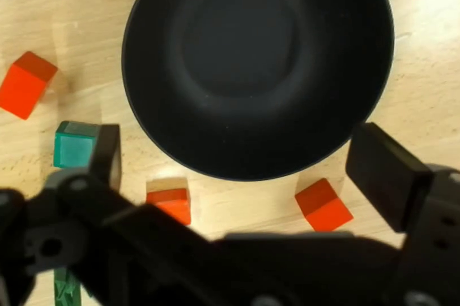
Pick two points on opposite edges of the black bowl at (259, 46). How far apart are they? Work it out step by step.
Physical span ≈ 16.8 cm
Edges: (122, 49), (392, 49)
Span in the image = 392 - 122 = 270 px
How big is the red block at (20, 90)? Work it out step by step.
Physical span ≈ 4.7 cm
Edges: (9, 111), (39, 58)
Span in the image = √((39 - 9)² + (111 - 58)²) = 61 px
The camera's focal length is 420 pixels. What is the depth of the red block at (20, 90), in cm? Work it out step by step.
Distance = focal length × physical span / span in the image = 420 × 4.7 / 61 = 32.4 cm
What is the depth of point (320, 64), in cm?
31.4
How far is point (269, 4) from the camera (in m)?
0.305
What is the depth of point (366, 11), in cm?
26.4
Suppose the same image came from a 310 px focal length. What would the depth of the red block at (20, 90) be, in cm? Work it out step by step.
Distance = focal length × physical span / span in the image = 310 × 4.7 / 61 = 23.9 cm
